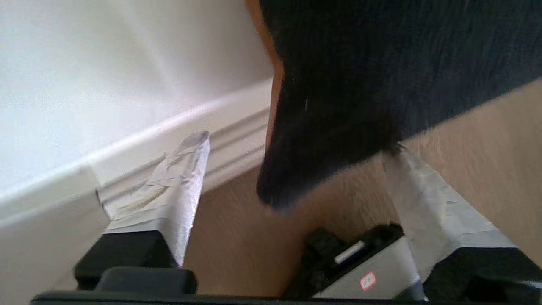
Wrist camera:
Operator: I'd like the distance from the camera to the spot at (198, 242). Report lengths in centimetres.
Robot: Maybe 63 cm.
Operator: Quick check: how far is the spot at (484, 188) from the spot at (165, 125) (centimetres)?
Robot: Best guess: 103 cm.
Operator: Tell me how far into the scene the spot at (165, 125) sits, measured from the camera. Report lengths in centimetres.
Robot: Depth: 54 cm.
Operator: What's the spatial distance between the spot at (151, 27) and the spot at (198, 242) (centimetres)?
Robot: ~46 cm
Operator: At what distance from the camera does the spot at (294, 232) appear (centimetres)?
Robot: Around 70 cm.
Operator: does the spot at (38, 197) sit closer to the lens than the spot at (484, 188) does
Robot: yep
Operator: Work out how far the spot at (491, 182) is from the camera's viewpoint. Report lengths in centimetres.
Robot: 94 cm.
